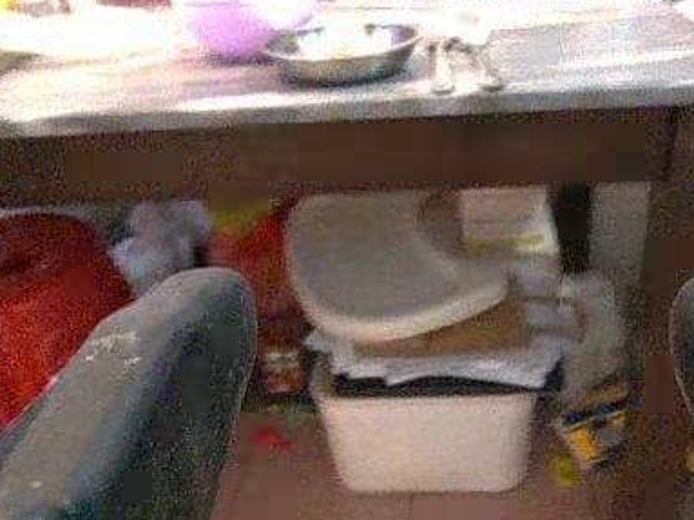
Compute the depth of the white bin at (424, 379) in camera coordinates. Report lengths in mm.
Approx. 1004 millimeters
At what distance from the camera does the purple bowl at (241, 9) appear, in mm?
Approx. 648 millimeters
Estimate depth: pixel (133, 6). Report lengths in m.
Approx. 1.032 meters
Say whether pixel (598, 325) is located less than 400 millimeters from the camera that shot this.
Nope
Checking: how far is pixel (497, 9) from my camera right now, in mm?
Approx. 801 millimeters
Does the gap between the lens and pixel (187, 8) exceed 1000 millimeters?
Nope
